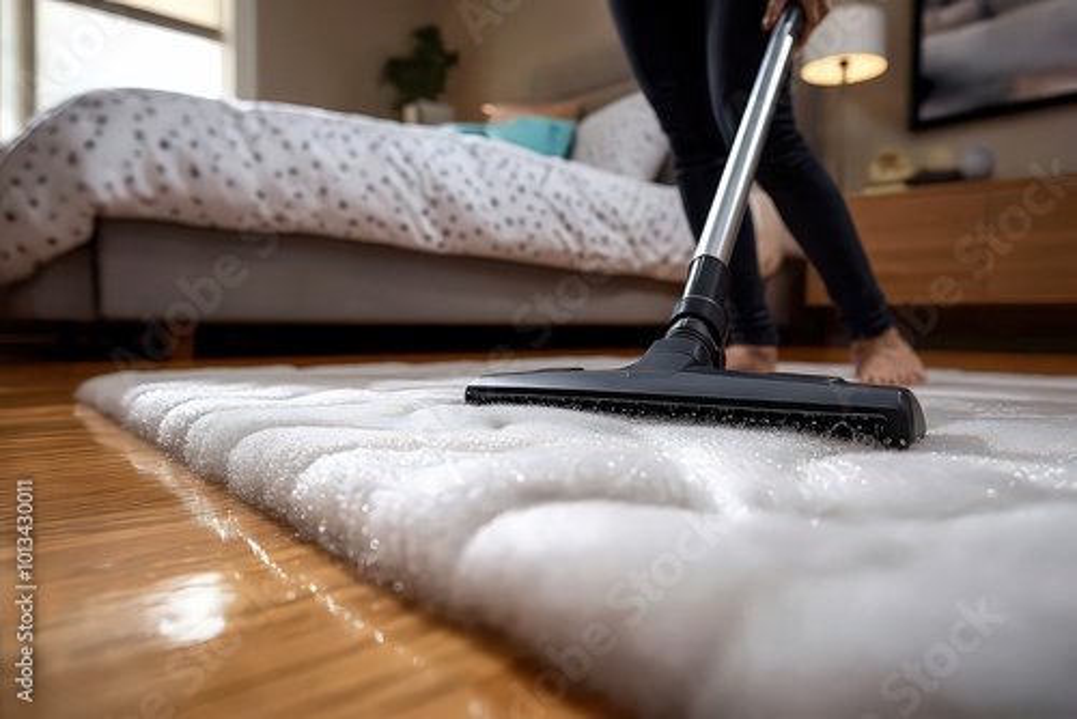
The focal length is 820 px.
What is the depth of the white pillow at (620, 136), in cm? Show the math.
Edge pixels: (571, 149), (669, 149)
Real size: about 32.3 cm
Size in the image = 669 - 571 = 98 px
Depth = focal length * real size / size in the image = 820 * 32.3 / 98 = 270.3 cm
